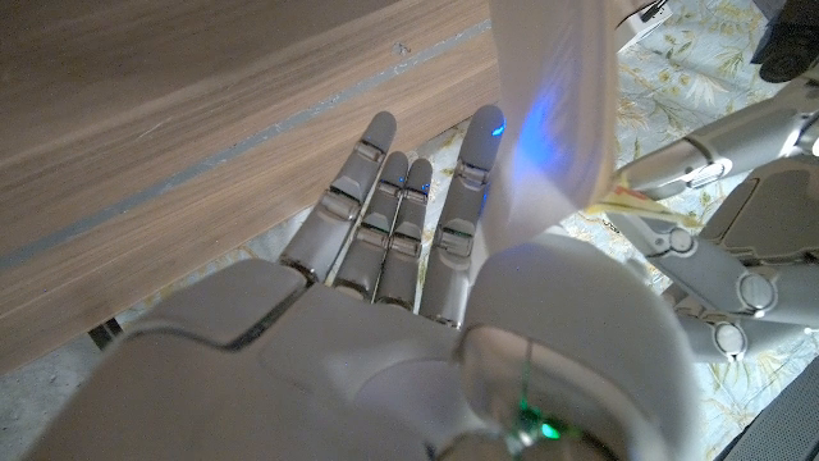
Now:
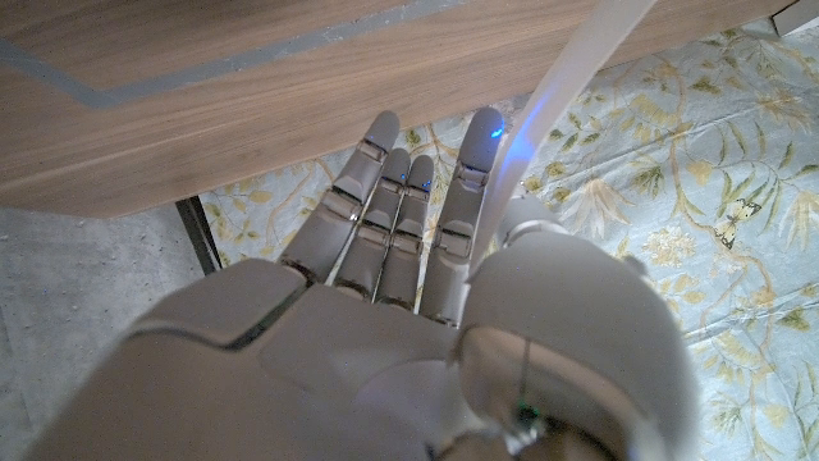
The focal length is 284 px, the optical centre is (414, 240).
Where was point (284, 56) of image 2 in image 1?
[174, 187]
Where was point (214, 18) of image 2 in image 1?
[87, 183]
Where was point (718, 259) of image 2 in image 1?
[612, 243]
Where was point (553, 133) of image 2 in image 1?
hidden
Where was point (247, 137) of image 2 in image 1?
[156, 255]
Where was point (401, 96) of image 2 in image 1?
[307, 178]
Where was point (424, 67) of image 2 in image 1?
[319, 153]
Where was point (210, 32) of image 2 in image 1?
[86, 193]
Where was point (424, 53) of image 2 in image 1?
[314, 145]
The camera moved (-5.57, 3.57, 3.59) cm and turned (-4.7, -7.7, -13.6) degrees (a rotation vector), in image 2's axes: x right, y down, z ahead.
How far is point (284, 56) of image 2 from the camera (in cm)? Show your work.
Same point in image 1: (174, 187)
Lens distortion: small, but non-square pixels can throw off triangulation
Estimated depth ≈ 26.4 cm
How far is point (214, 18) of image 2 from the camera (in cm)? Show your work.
Same point in image 1: (87, 183)
Lens distortion: small, but non-square pixels can throw off triangulation
Estimated depth ≈ 20.8 cm
